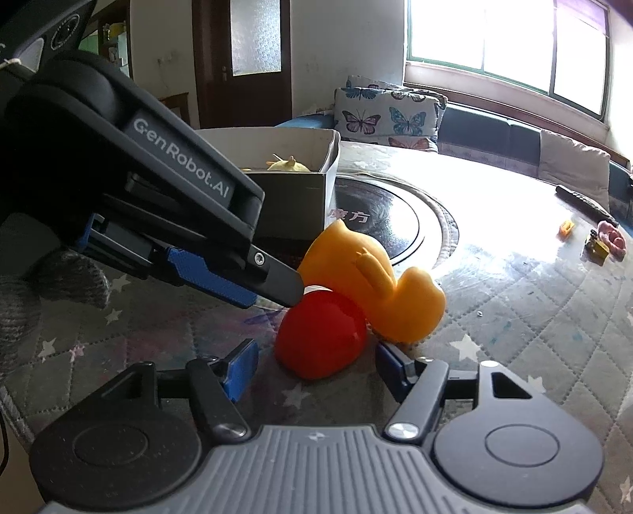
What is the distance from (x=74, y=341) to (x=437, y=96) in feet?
5.990

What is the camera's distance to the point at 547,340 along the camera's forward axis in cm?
17.0

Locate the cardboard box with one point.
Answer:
(328, 158)

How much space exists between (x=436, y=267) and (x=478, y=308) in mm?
58

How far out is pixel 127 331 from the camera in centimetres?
18.3

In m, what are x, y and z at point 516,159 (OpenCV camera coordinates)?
(1.256, -0.718, 1.433)

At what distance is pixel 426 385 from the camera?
0.254 ft

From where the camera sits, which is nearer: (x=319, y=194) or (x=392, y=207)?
(x=319, y=194)

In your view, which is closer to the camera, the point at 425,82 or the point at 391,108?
the point at 391,108

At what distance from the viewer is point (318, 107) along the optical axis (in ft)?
5.737

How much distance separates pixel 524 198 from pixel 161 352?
1.731 ft

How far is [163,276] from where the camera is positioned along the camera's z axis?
13.9cm

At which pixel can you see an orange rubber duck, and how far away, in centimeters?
(379, 289), 16.0 centimeters

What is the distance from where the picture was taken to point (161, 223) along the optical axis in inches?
3.49

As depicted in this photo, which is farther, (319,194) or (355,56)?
(355,56)

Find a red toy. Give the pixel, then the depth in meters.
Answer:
[321, 337], 0.153 meters

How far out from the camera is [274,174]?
0.237 metres

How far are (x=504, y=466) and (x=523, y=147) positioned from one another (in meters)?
2.018

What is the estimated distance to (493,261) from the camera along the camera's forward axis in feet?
0.814

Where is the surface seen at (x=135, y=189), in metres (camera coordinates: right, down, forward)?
(-0.049, -0.023, 0.067)
